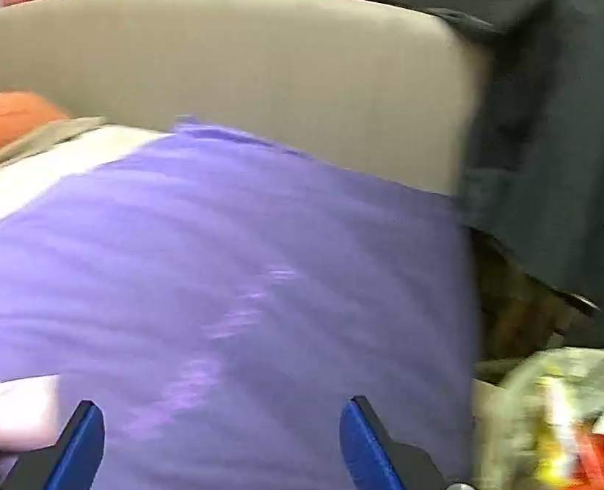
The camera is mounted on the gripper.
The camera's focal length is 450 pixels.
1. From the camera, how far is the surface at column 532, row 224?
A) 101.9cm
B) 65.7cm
B)
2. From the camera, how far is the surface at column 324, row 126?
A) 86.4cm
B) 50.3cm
A)
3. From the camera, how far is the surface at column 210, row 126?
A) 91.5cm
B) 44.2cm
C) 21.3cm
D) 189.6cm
A)
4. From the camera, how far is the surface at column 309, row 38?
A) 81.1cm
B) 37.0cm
A)
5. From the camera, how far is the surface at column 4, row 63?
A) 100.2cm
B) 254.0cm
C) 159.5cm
A)
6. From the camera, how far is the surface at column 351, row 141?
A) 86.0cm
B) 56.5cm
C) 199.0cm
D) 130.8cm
A)
